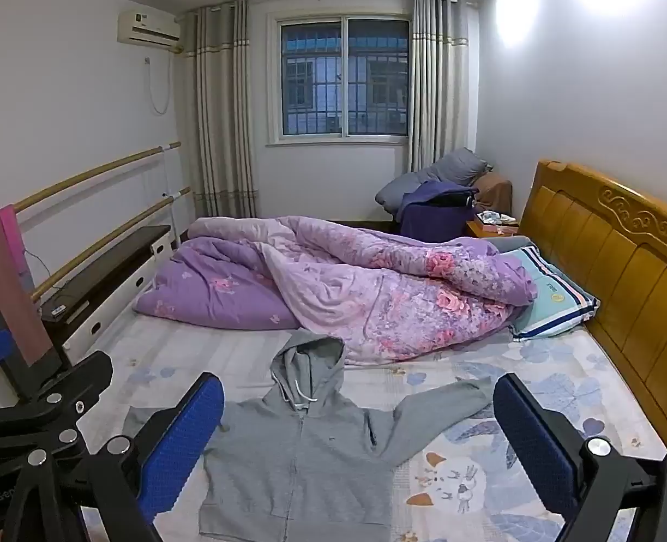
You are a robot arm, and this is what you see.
Estimate the camera's range to pixel (143, 79). (Unit: centimeters) Digits only.
231.9
Estimate the camera's range to pixel (226, 180). (Unit: centimeters) Digits only.
341.2
Pixel (466, 320) from pixel (107, 414), distance (centimeters)? Digits only.
125.7
Can you tell how far pixel (466, 320) is from the camera (centimeters)? Digits only.
109.4
